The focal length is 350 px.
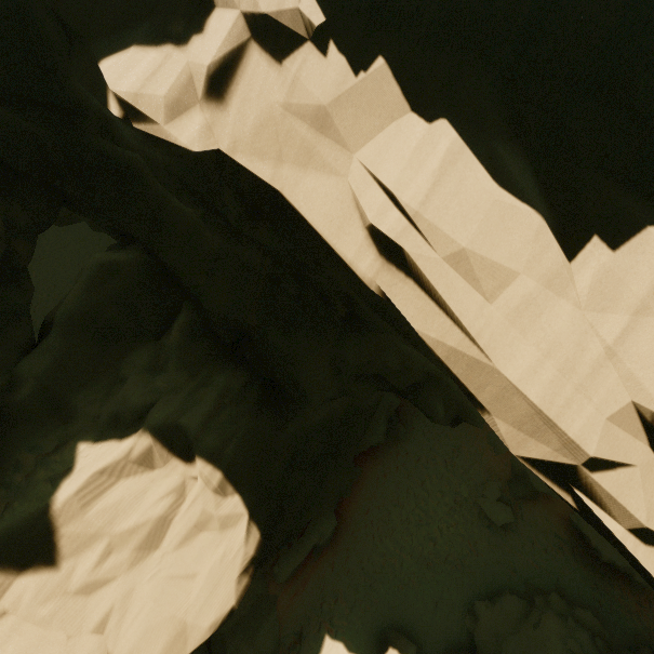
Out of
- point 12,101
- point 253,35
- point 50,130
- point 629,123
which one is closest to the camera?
point 629,123

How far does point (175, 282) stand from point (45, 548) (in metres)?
7.69

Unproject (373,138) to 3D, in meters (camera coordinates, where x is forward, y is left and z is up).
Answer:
(5.27, -0.70, 2.82)

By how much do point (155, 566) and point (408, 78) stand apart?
495 inches

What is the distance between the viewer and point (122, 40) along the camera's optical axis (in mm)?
5601

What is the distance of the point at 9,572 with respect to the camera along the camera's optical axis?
8172 millimetres

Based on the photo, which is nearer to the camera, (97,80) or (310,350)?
(97,80)

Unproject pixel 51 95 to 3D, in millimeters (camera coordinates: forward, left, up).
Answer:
(7061, 5583, 4675)

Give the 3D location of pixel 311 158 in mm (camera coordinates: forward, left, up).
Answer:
(5533, 241, 2663)

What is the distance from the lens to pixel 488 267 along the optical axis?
15.7 ft

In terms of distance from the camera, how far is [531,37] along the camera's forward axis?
175 inches

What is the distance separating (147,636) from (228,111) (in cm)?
1255

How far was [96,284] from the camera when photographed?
32.9 feet

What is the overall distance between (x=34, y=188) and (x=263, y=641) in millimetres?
17231

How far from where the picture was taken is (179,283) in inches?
431

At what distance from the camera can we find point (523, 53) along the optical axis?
4.65m

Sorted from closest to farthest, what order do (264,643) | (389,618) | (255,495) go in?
(255,495)
(264,643)
(389,618)

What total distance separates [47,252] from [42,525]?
105 ft

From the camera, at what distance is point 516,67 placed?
16.3 feet

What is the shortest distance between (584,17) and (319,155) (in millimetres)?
3434

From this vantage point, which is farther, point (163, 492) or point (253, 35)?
point (163, 492)

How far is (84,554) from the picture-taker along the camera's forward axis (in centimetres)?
880

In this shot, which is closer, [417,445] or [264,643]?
[264,643]
